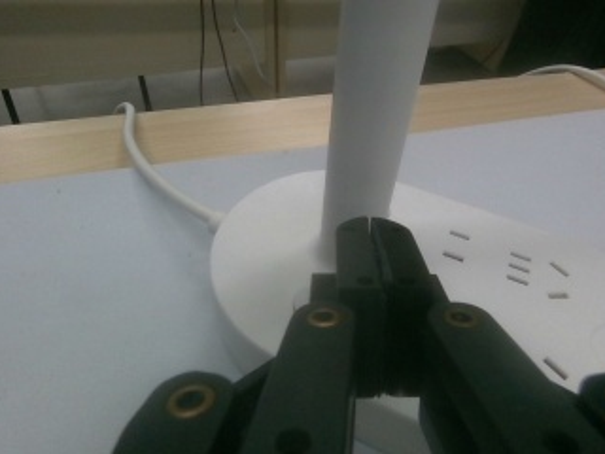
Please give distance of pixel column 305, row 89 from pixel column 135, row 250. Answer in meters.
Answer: That's roughly 1.372 m.
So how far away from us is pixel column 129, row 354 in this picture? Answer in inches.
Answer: I'd say 6.1 in.
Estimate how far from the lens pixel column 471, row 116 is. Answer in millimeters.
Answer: 331 mm or so.
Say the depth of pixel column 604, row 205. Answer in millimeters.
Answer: About 222 mm.
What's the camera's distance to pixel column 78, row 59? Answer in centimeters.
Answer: It's about 115.6 cm away.
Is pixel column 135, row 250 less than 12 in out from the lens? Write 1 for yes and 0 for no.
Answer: 1
